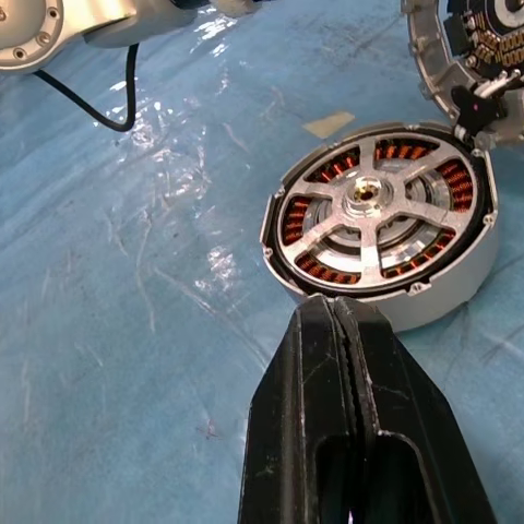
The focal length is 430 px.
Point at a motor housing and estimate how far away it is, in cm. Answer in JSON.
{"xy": [452, 286], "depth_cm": 14.6}
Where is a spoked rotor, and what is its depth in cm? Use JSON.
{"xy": [372, 207], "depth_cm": 16.7}
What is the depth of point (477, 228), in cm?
14.8
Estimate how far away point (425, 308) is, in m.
0.15
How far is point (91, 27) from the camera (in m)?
0.19
